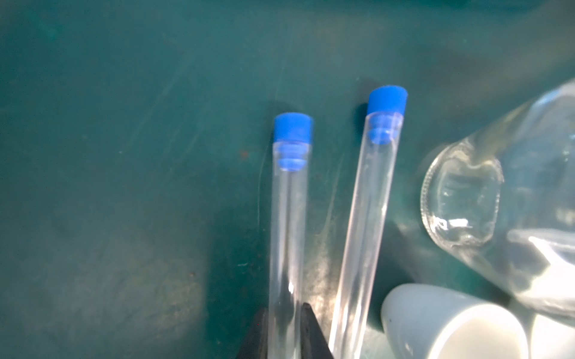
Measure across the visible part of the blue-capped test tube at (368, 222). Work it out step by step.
Real span ≈ 1.6 cm
Edges: (349, 219), (383, 225)
Span in the image = √((383 - 349)² + (225 - 219)²) = 35 px
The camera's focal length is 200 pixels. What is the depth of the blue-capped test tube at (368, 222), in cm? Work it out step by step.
Distance from the camera = focal length × real span / span in the image = 200 × 1.6 / 35 = 9.1 cm
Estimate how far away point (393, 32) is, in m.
0.098
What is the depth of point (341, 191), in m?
0.098
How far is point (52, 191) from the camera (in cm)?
8.0
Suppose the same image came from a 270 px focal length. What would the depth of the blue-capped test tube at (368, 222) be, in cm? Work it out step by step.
Distance from the camera = focal length × real span / span in the image = 270 × 1.6 / 35 = 12.3 cm
